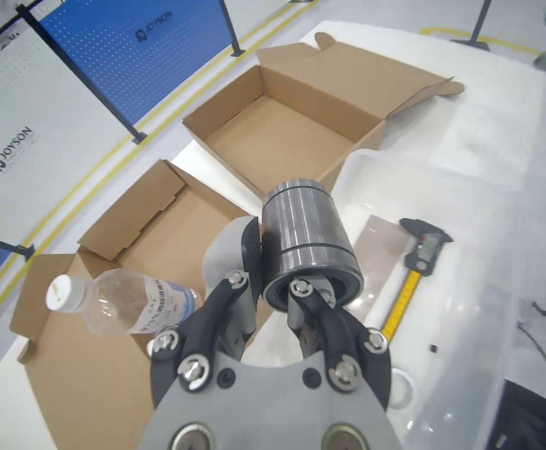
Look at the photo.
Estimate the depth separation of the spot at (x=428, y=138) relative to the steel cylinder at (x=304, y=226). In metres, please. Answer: 0.243 m
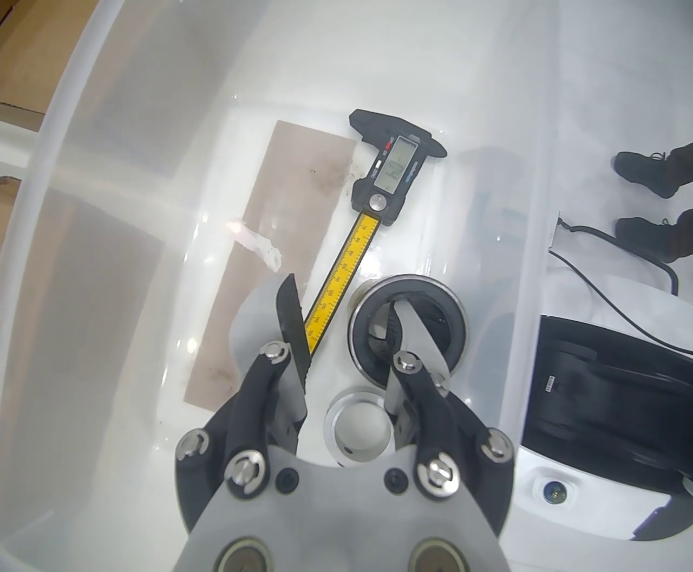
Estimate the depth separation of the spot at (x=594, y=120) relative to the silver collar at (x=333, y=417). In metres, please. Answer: 0.767 m
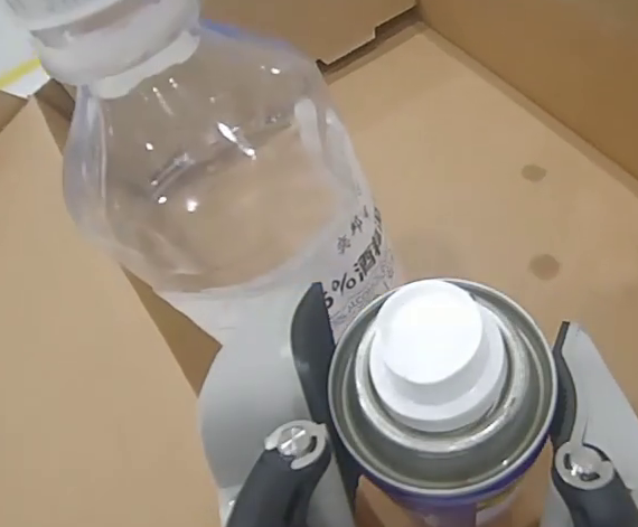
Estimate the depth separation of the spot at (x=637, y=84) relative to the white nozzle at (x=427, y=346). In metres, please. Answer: 0.122 m
